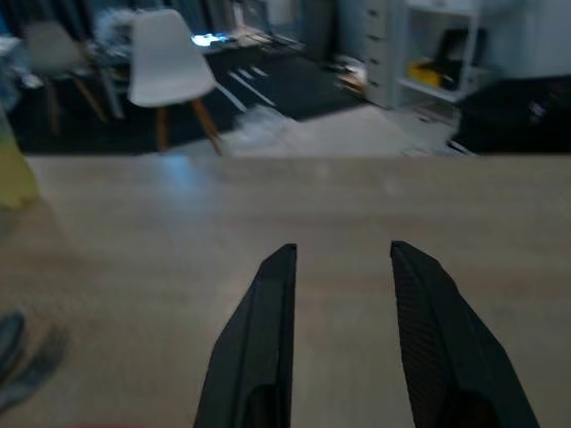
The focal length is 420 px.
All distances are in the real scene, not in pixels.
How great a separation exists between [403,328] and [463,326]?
0.022 metres

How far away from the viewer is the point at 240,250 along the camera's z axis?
0.388m

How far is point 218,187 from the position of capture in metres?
0.486

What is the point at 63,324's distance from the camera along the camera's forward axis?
33.3 cm

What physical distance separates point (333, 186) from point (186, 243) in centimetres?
16.9

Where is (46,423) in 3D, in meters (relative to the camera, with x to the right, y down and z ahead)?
(-0.149, 0.131, 0.268)

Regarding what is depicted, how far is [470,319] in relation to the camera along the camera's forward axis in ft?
0.248

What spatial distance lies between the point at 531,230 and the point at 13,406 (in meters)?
0.420

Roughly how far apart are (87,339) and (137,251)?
0.104 m

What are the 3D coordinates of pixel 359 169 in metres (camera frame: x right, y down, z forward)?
(0.088, -0.053, 0.481)

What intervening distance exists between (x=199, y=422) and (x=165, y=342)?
26.1 centimetres

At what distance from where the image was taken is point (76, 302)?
1.159 ft

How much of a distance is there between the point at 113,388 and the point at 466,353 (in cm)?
27.3

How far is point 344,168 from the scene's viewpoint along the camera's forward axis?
0.487m

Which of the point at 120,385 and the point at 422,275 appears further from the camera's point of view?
the point at 120,385

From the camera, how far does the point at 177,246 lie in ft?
1.325

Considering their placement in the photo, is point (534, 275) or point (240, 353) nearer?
point (240, 353)

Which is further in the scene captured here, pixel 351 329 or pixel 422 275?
pixel 351 329

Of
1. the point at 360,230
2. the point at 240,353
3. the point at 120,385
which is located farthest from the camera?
the point at 360,230

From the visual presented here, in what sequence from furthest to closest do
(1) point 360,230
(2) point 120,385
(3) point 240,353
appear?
(1) point 360,230 → (2) point 120,385 → (3) point 240,353

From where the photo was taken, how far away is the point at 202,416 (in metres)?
0.066

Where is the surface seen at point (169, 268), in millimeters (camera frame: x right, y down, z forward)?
(-104, 49, 379)

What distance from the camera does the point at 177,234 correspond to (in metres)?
0.421
